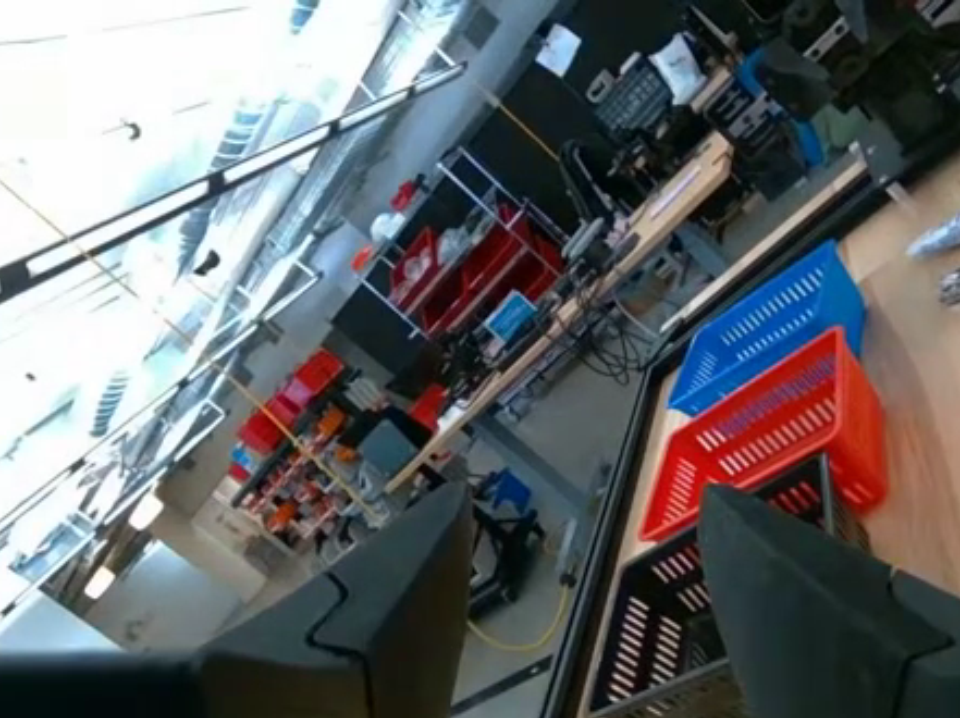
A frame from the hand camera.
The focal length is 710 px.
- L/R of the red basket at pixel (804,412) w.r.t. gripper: right
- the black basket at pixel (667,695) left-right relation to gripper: right
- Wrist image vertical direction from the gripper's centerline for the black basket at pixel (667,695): down
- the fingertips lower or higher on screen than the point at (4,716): higher
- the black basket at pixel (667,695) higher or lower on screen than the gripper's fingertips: lower
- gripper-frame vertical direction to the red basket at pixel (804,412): down
